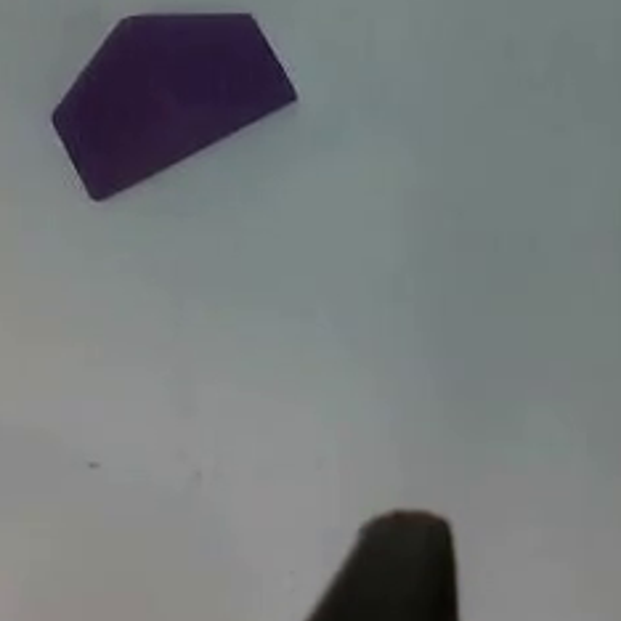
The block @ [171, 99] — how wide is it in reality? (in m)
0.037 meters
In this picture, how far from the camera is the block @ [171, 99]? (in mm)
400 millimeters
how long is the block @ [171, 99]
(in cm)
5.8 centimeters
